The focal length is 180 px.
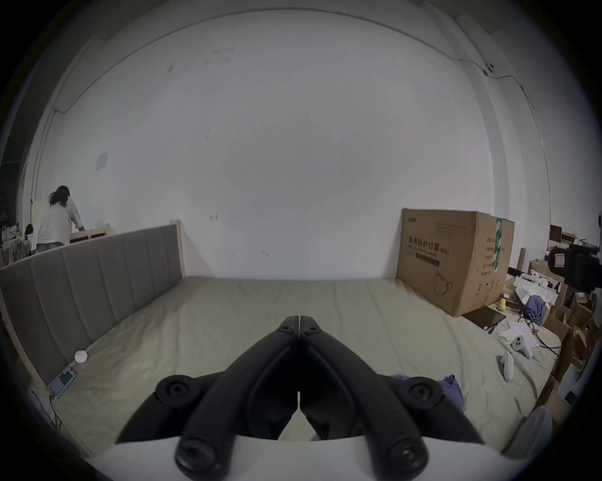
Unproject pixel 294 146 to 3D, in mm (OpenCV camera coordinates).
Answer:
(-44, -585, 1002)

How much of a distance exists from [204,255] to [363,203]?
3.609ft

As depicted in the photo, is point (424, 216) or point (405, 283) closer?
point (424, 216)

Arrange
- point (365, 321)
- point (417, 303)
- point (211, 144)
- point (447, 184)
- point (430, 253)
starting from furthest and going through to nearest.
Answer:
point (447, 184)
point (211, 144)
point (430, 253)
point (417, 303)
point (365, 321)

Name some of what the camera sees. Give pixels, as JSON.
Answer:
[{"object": "shirt", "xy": [451, 387]}, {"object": "person", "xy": [56, 220]}]

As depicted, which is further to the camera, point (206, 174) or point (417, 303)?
point (206, 174)

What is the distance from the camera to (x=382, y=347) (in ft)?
1.598

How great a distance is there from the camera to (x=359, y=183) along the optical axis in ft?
3.479

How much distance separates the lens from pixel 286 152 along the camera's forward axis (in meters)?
1.008

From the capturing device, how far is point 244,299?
0.816 metres

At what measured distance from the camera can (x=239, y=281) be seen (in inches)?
40.72

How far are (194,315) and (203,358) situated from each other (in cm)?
27.2

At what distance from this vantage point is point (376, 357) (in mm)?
443

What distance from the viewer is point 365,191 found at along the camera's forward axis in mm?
1071

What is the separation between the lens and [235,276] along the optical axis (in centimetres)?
111.5

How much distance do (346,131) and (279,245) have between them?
2.835 ft

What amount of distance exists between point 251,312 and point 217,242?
1.889 feet

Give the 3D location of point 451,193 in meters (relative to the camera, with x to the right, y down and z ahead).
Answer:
(1.244, -0.393, 1.100)
